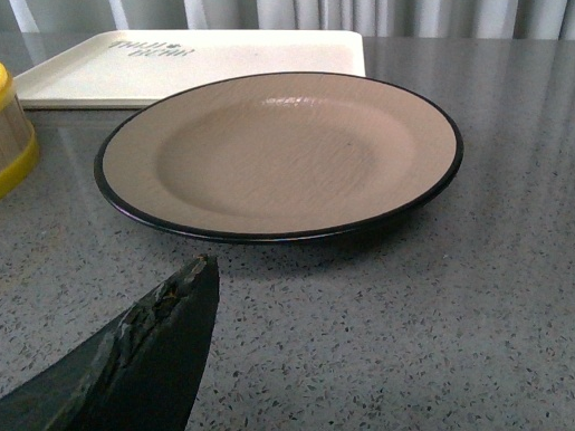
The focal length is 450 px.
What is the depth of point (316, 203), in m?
0.277
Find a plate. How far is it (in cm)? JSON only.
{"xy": [289, 156], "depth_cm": 31.8}
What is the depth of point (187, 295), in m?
0.082
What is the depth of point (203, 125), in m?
0.327
